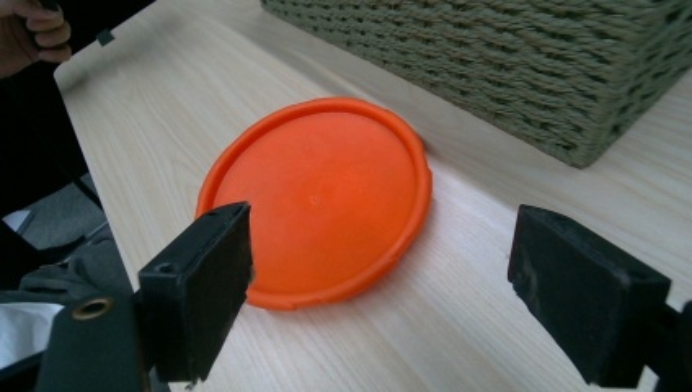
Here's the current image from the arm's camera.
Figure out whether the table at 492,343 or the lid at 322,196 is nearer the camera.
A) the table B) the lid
A) the table
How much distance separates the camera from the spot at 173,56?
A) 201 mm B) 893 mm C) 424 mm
C) 424 mm
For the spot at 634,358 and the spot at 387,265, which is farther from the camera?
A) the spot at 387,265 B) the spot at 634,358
A) the spot at 387,265
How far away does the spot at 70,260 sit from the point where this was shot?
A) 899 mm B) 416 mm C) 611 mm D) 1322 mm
B) 416 mm
